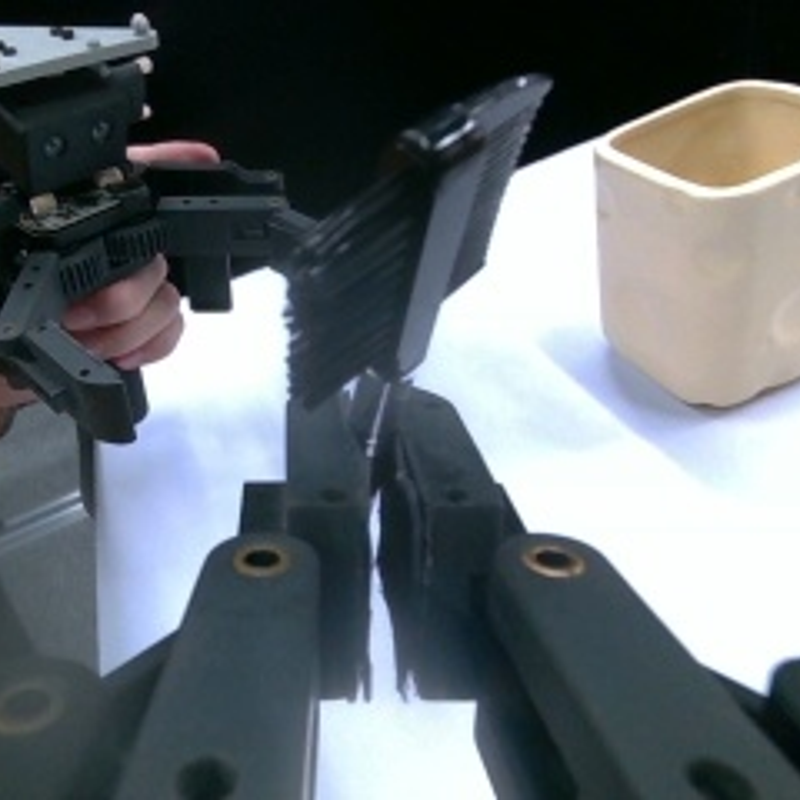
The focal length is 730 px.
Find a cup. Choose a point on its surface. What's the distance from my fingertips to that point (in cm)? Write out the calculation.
Where the fingertips would meet: pixel (355, 454), depth: about 11.2 cm
Cup: pixel (738, 208), depth: about 25.0 cm
Forward = object depth - fingertip depth = 25.0 - 11.2 = 13.8 cm
Right of the fingertips: about 14.5 cm
Down from the fingertips: about -7.6 cm
Total distance = sqrt(forward^2 + right^2 + down^2) = sqrt(13.8^2 + 14.5^2 + (-7.6)^2) = 21.4 cm
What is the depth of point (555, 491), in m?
0.310
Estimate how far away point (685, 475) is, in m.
0.296
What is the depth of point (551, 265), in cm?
43.8
